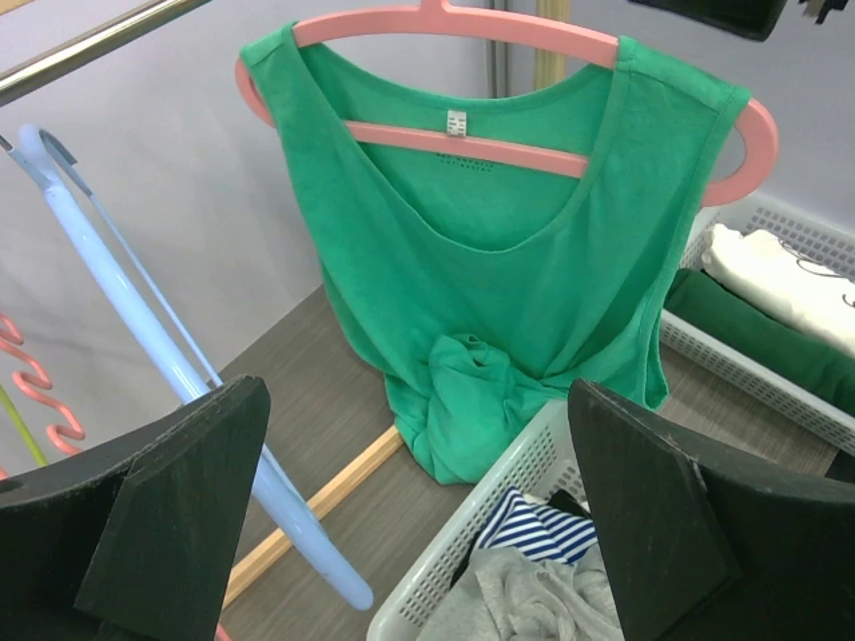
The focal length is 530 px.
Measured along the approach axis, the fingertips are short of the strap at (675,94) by 20.6 cm.
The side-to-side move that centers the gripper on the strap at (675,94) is 14.5 cm to the right.
